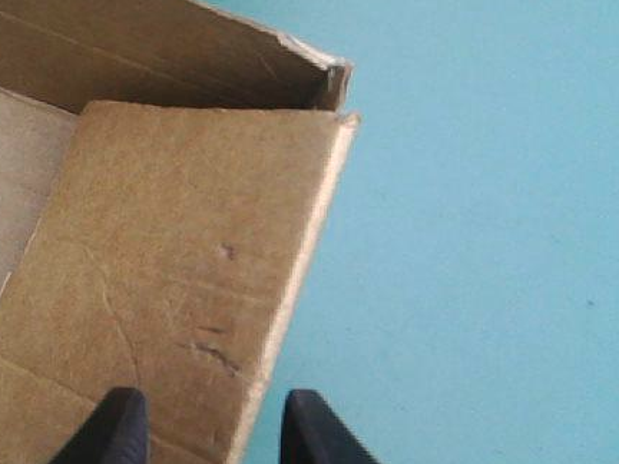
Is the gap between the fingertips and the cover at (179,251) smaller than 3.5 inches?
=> yes
